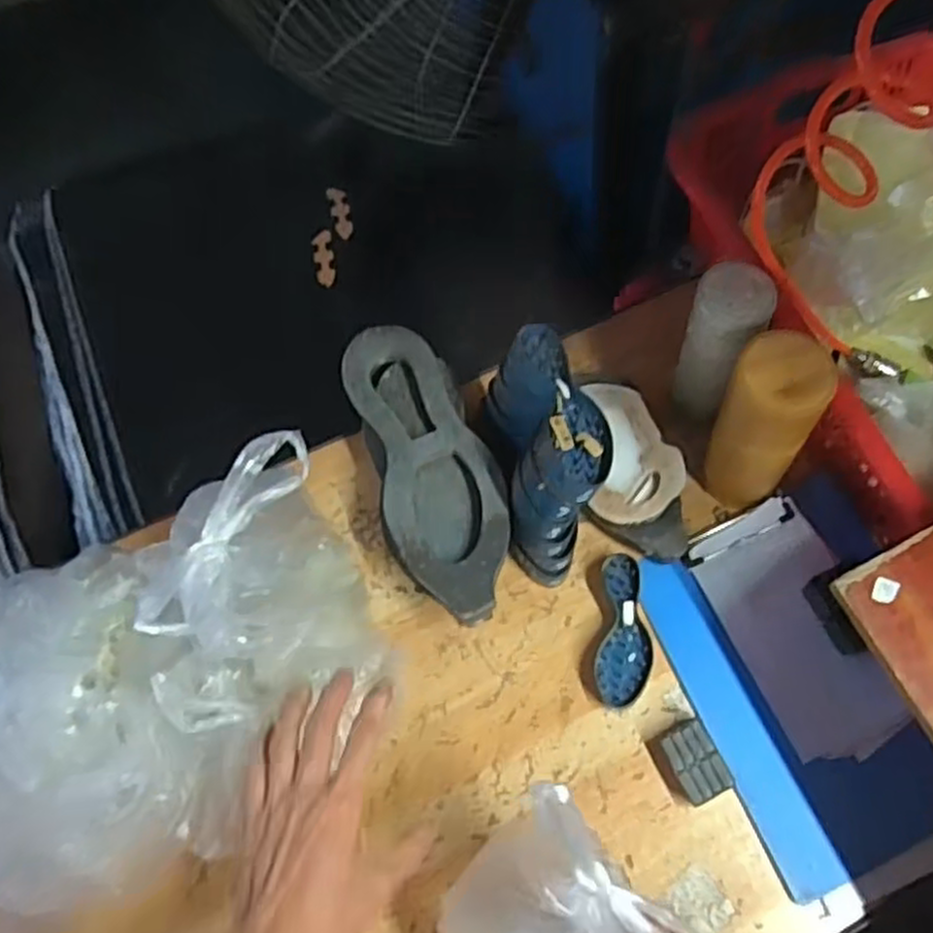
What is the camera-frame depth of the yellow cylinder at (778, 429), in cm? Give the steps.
Opposite edges: (812, 337), (712, 495)
True size parallel to the image plane ≈ 16.6 cm
Size in the image = √((812 - 712)² + (495 - 337)²) = 187 px
Focal length ≈ 780 px
Depth = focal length · true size / size in the image = 780 · 16.6 / 187 = 69.2 cm
